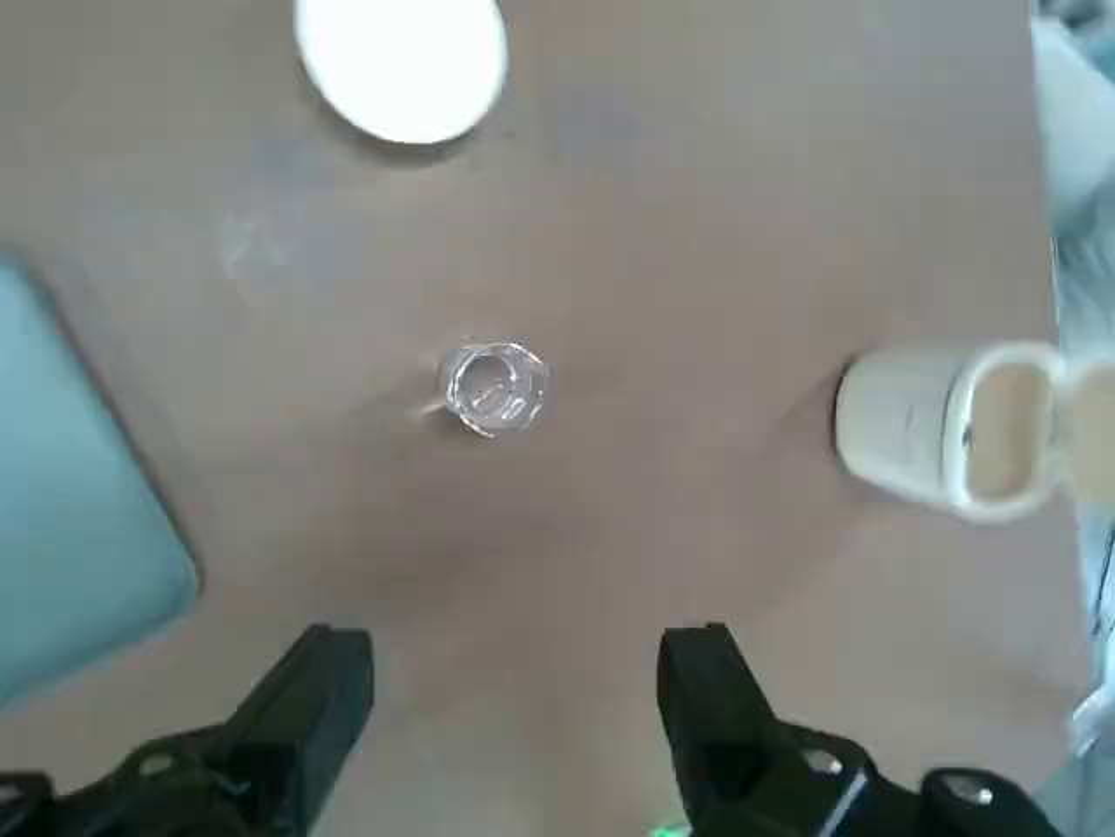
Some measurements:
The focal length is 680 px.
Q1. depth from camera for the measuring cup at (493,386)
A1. The depth is 49.7 centimeters.

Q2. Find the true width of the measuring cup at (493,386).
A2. Just about 7.7 centimeters.

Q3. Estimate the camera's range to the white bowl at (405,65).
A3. 42.0 centimeters.

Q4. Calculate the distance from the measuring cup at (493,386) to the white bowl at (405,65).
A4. I'd say 21.7 centimeters.

